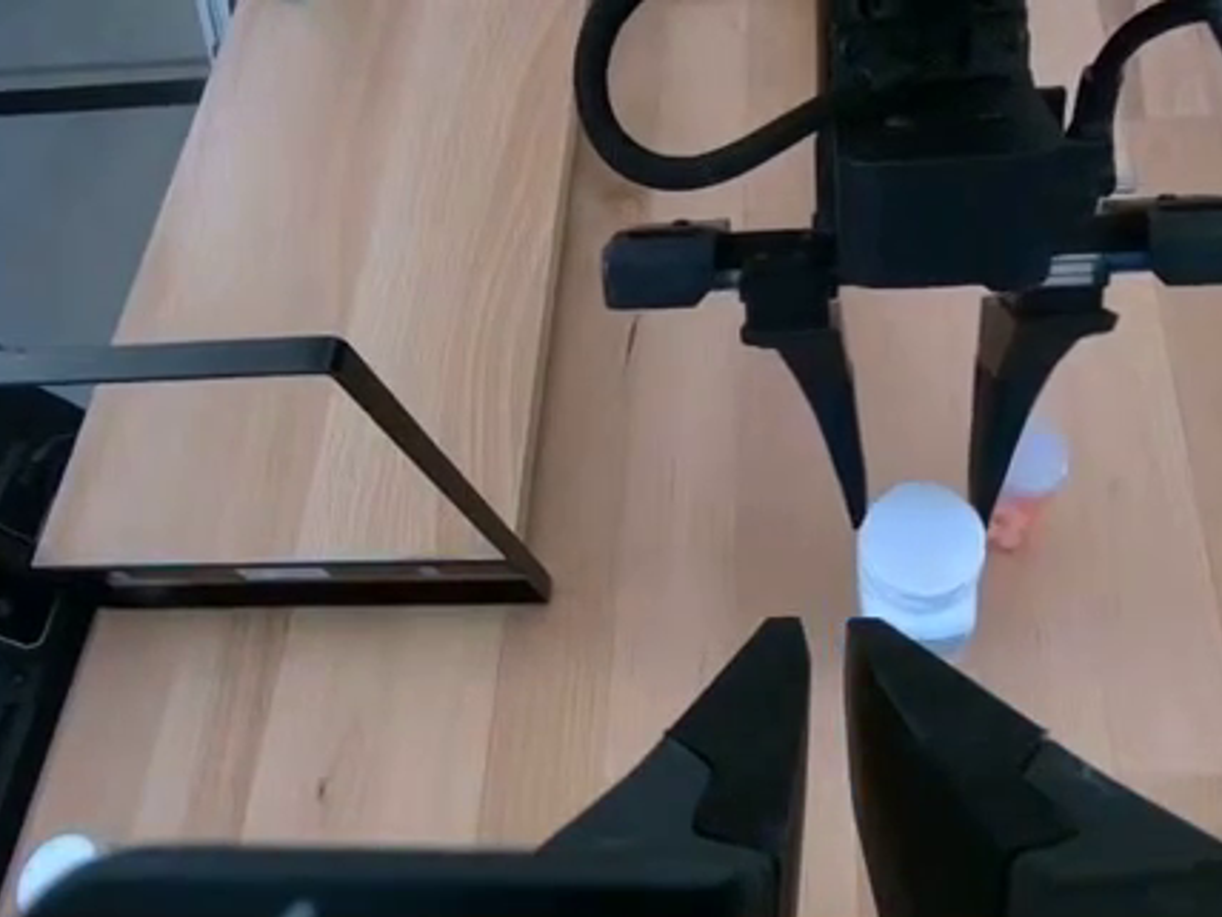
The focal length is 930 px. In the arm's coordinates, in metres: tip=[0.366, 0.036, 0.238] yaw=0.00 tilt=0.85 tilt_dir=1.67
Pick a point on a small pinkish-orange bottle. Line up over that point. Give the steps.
Small pinkish-orange bottle: pixel (1037, 467)
Spot straight below the gripper: (847, 885)
Offset right in the picture ≈ 0.073 m
Offset up in the picture ≈ 0.126 m
Picture right, in the arm's axes = (cos(yaw), sin(yaw)) = (cos(0.00), sin(0.00)) = (1.000, 0.000)
Picture up, in the arm's axes = (-sin(yaw), cos(yaw)) = (0.000, 1.000)
Move = offset right · picture right + offset up · picture up = 0.073 · (1.000, 0.000) + 0.126 · (0.000, 1.000) = (0.073, 0.126) m
Target = tip + move = (0.366, 0.036) + (0.073, 0.126) = (0.439, 0.162) m
Distance to move = √(0.073² + 0.126²) = 0.146 m
Lined up already (within 0.02 m)? 0.146 ≥ 0.02, so no
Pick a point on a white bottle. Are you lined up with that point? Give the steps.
White bottle: pixel (923, 529)
Spot straight below the gripper: (847, 885)
Offset right in the picture ≈ 0.030 m
Offset up in the picture ≈ 0.094 m
Picture right, in the arm's axes = (cos(yaw), sin(yaw)) = (cos(0.00), sin(0.00)) = (1.000, 0.000)
Picture up, in the arm's axes = (-sin(yaw), cos(yaw)) = (0.000, 1.000)
Move = offset right · picture right + offset up · picture up = 0.030 · (1.000, 0.000) + 0.094 · (0.000, 1.000) = (0.030, 0.094) m
Target = tip + move = (0.366, 0.036) + (0.030, 0.094) = (0.396, 0.130) m
Distance to move = √(0.030² + 0.094²) = 0.099 m
Lined up (within 0.02 m)? 0.099 ≥ 0.02, so no
